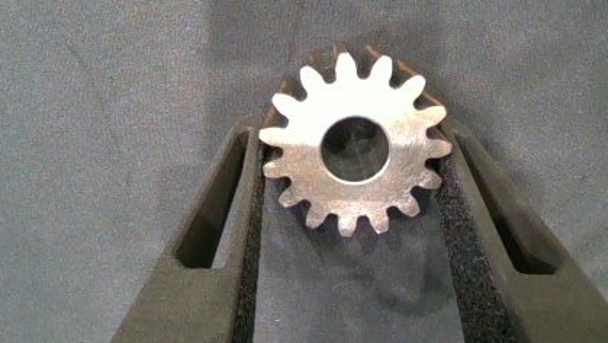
Based on this photo, what's the distance between the silver planetary gear at x=354, y=144 and the surface at x=109, y=77?
[a] 67mm
[b] 33mm
a
I'd like the distance from the camera to the silver planetary gear at x=354, y=144.
[a] 120mm
[b] 71mm
[c] 204mm
[d] 42mm
a
Looking at this photo, what's the depth of the surface at x=218, y=205?
[a] 28mm
[b] 174mm
[c] 52mm
[d] 95mm
d
depth of the surface at x=272, y=307
[a] 34mm
[b] 91mm
[c] 56mm
[d] 147mm
d
